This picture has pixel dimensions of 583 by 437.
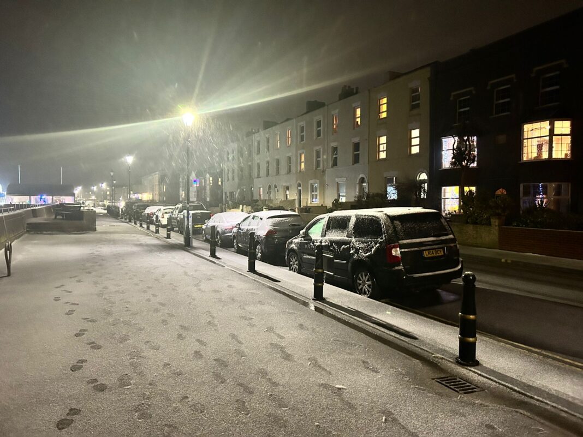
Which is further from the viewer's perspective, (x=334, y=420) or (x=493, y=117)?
(x=493, y=117)

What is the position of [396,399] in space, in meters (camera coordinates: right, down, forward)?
(1.03, 1.78, 4.14)

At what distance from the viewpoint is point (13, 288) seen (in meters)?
9.66

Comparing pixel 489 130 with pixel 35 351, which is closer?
pixel 35 351

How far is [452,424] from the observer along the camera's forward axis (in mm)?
3697

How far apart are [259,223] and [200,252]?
10.9 ft

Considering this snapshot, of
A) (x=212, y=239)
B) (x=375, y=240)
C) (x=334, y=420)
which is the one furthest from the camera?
(x=212, y=239)

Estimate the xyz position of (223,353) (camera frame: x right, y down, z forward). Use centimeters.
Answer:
(-88, 174, 543)

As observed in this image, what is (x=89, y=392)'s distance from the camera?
14.0ft

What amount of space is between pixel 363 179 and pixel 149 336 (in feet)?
94.2

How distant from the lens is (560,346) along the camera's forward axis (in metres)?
5.77

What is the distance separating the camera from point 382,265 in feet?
26.0

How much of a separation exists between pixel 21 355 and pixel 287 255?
24.3ft

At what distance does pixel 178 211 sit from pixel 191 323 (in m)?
23.0

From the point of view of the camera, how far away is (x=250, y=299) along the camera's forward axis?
335 inches

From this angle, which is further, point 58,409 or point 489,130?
point 489,130

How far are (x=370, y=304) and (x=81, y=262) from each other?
1025 cm

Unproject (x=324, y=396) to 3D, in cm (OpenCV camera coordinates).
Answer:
(33, 178, 421)

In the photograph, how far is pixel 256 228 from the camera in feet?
48.2

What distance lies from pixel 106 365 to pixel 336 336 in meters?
3.06

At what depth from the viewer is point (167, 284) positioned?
33.2ft

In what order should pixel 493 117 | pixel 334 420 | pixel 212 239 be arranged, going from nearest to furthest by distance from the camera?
1. pixel 334 420
2. pixel 212 239
3. pixel 493 117

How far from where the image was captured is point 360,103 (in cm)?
3350
